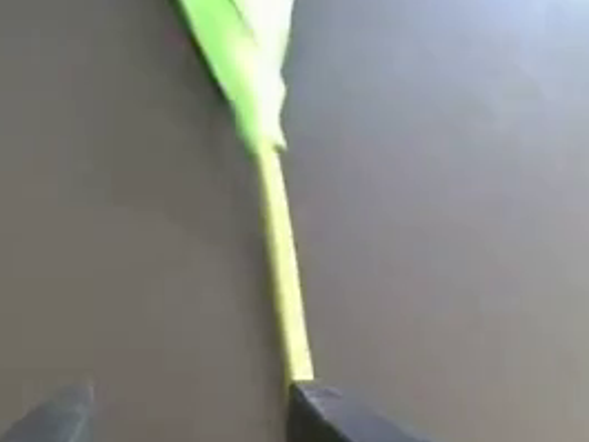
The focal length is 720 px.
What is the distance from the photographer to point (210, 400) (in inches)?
6.62

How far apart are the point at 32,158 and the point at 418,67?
123mm

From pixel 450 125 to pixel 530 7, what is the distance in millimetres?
63

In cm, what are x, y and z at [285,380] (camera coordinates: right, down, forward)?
(-0.2, 3.9, 17.5)

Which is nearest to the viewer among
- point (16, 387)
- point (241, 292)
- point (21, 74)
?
point (16, 387)

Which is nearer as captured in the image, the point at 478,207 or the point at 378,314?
the point at 378,314

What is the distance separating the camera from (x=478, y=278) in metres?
0.203

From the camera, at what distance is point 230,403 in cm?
16.9

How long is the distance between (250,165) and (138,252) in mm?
42

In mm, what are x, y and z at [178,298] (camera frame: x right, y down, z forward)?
(-29, 20, 181)

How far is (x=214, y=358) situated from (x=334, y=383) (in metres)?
0.029

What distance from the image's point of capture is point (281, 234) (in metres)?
0.198

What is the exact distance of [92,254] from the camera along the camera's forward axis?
0.598 ft

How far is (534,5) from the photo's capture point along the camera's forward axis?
26.7 centimetres

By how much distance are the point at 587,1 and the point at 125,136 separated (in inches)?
6.52

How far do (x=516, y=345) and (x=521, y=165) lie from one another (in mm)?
58

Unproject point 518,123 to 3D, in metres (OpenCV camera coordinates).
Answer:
(0.065, -0.028, 0.236)

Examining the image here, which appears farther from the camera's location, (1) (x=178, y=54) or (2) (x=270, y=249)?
(1) (x=178, y=54)

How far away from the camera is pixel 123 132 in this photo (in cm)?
20.5

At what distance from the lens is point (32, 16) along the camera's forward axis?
0.732 ft

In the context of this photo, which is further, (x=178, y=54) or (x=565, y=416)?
(x=178, y=54)

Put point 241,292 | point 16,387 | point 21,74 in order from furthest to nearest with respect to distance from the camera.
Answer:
point 21,74 → point 241,292 → point 16,387

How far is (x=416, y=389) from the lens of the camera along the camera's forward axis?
181 mm
